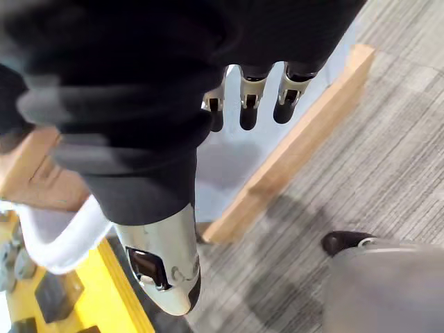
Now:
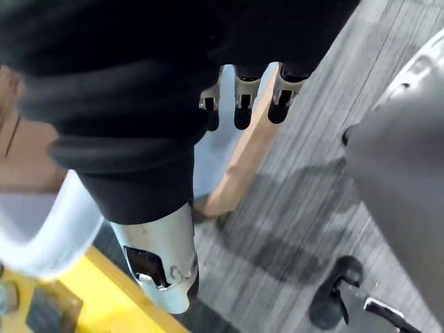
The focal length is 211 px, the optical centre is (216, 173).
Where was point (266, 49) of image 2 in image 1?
on the gripper
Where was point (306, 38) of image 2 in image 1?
on the gripper
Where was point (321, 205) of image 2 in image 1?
[321, 261]
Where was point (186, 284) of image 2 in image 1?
on the gripper
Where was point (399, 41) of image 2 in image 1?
[440, 115]
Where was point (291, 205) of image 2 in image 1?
[291, 252]
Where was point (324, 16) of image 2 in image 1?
on the gripper
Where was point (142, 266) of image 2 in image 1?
on the gripper
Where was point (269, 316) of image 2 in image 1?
out of view
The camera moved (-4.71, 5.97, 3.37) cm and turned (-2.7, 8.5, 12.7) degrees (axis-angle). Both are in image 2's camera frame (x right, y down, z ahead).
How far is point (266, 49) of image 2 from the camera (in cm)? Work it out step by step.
In image 1: it moves with the camera, so can't triangulate
Depth by eye ≈ 7.0 cm
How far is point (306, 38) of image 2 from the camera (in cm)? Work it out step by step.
In image 1: it moves with the camera, so can't triangulate
Depth by eye ≈ 7.2 cm
